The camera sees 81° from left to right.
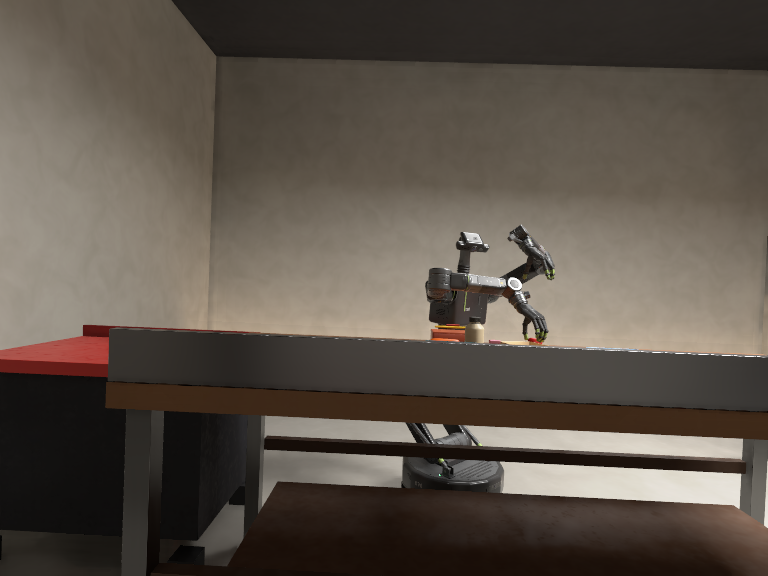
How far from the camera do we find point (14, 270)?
389.9 cm

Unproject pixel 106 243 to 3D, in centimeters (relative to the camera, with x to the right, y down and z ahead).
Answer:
(-316.2, -50.7, 511.3)

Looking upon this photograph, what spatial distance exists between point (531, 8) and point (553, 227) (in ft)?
10.946

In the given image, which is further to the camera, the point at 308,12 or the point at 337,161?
the point at 337,161

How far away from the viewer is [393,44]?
7.247 meters

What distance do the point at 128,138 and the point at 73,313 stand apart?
7.327 feet

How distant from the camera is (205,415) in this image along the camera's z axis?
1746mm

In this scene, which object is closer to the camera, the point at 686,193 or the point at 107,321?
the point at 107,321

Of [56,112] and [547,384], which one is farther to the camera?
[56,112]

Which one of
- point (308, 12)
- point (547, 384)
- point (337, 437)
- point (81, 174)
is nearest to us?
point (547, 384)

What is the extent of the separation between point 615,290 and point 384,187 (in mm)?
4368

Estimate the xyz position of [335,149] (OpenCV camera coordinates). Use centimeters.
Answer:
(-84.7, -242.0, 783.8)

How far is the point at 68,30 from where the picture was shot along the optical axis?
441.1 cm

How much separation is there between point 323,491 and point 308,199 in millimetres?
6574

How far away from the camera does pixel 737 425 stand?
3.200 ft

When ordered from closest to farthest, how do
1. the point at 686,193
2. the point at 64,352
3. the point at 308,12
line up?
the point at 64,352, the point at 308,12, the point at 686,193

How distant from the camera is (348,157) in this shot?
7.833 m

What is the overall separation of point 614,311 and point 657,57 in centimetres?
421.8

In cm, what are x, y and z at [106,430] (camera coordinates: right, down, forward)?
(-106.5, 54.7, 172.2)

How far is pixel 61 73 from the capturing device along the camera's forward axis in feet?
14.248

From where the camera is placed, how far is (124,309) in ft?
18.051

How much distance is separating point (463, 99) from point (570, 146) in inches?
79.21

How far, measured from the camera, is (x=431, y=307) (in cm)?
228.0
